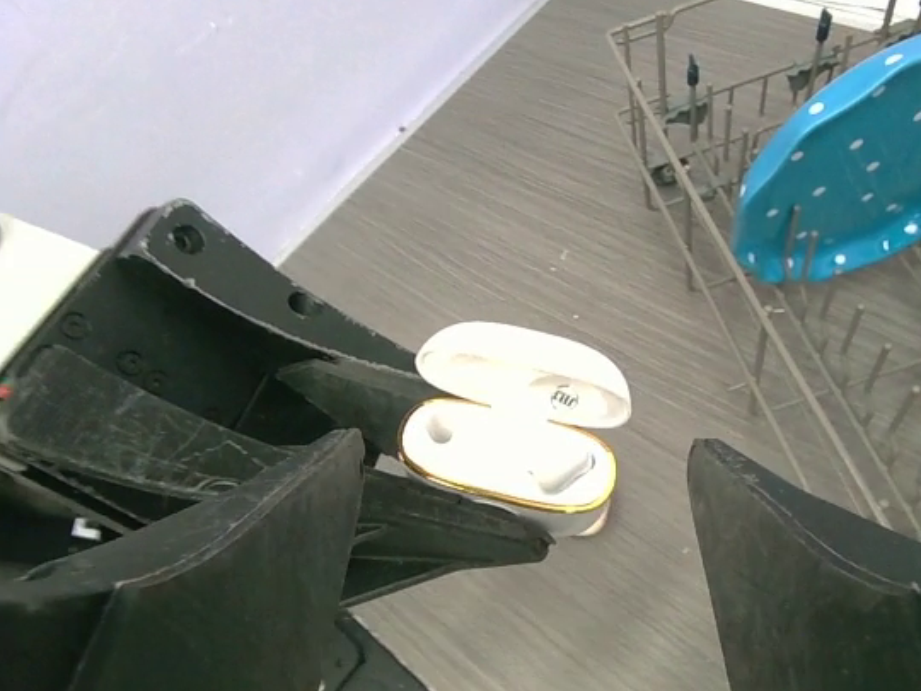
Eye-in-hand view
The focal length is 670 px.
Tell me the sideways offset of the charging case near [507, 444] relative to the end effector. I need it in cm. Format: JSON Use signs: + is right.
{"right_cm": -0.4}

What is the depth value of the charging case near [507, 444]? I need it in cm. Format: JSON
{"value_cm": 15.5}

